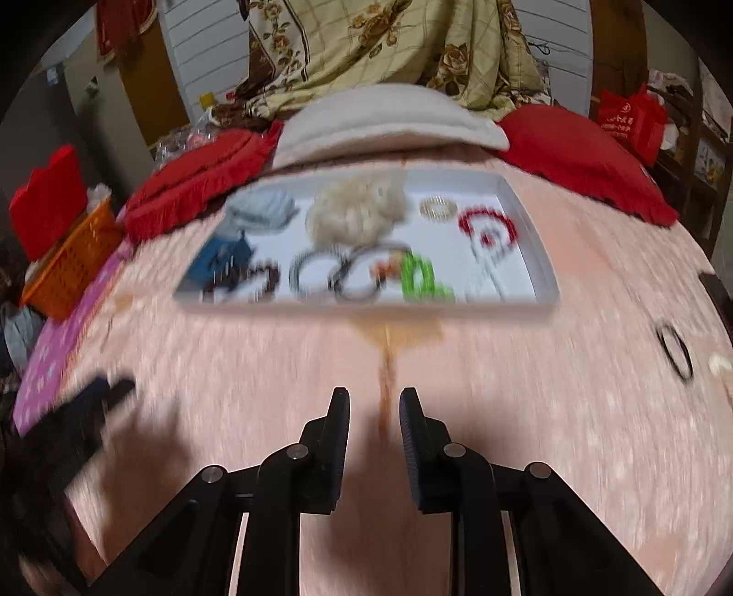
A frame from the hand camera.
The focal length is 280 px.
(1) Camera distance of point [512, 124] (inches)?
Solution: Maybe 14.7 inches.
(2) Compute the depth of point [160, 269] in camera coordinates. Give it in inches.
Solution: I'd estimate 12.5 inches.
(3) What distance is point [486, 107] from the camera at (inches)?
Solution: Point [486, 107] sits about 27.0 inches away.
